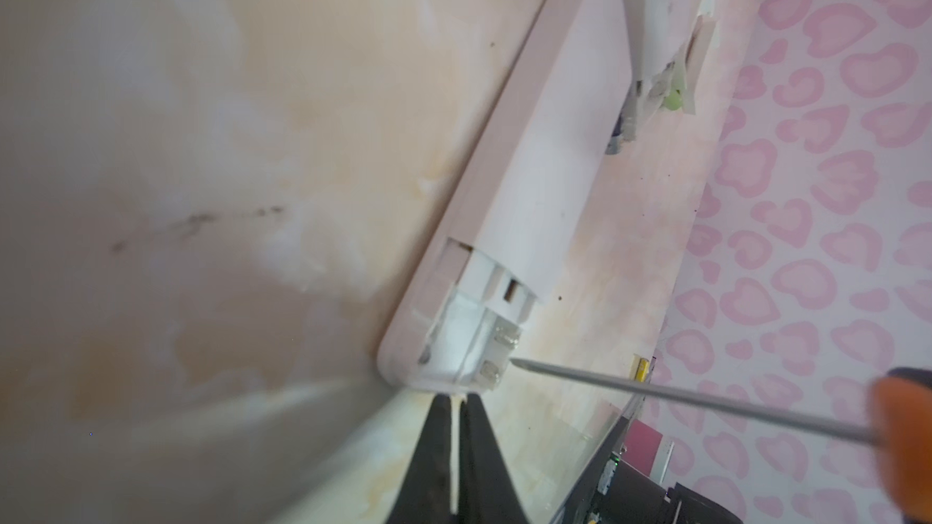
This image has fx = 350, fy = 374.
### I want to know the distance between the gripper fingertips and the opened remote @ (538, 159). I need it in centimetres. Roughly is fine. Digits only.
7

